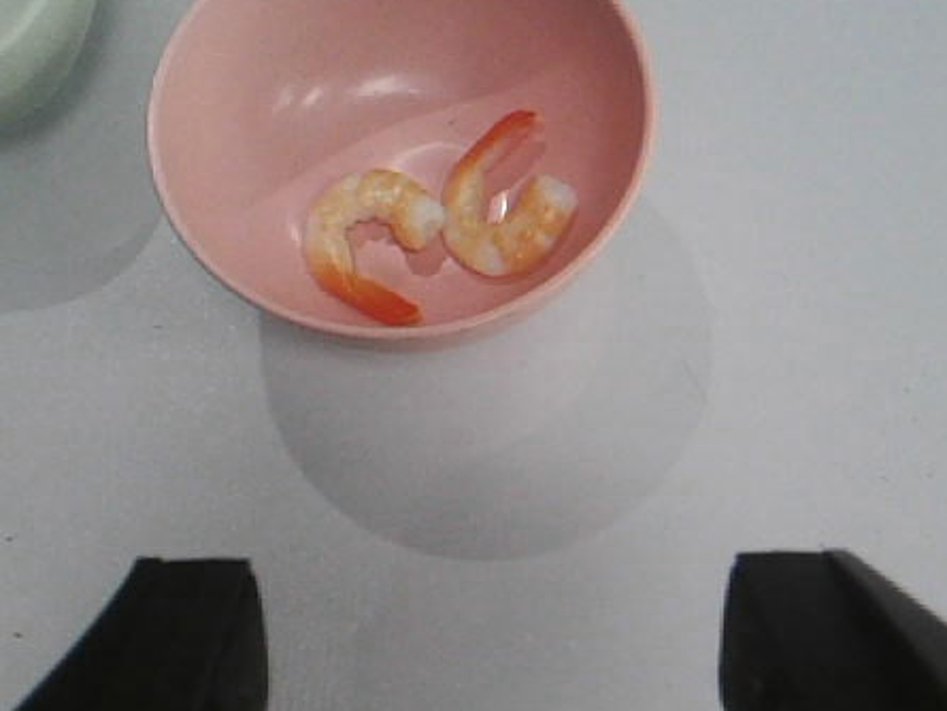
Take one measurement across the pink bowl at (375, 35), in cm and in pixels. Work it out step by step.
Actual span ≈ 13.2 cm
Edge pixels: (152, 101), (650, 142)
Span in pixels = sqrt((650 - 152)^2 + (142 - 101)^2) = 500 px
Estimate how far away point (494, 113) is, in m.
0.331
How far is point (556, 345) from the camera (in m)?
0.316
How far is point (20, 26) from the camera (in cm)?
29.3
